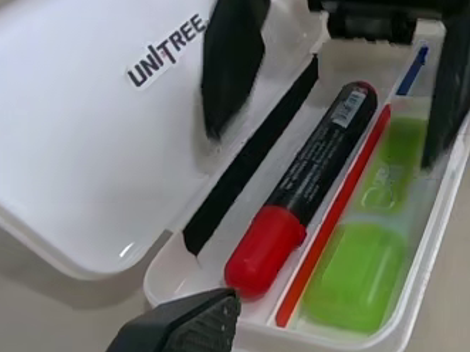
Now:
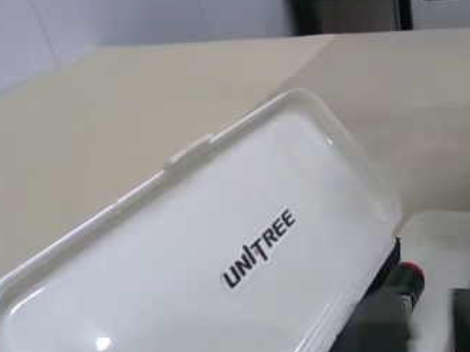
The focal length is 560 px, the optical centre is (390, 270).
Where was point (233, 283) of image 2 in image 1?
[139, 82]
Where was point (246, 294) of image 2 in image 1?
[153, 95]
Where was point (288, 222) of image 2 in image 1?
[198, 27]
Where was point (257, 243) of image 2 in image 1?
[164, 45]
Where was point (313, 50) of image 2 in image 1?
out of view
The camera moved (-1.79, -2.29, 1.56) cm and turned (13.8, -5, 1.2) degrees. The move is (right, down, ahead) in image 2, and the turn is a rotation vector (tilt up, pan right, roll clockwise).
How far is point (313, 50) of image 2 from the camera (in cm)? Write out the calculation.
In image 1: out of view, so can't triangulate
Depth ≈ 72.5 cm
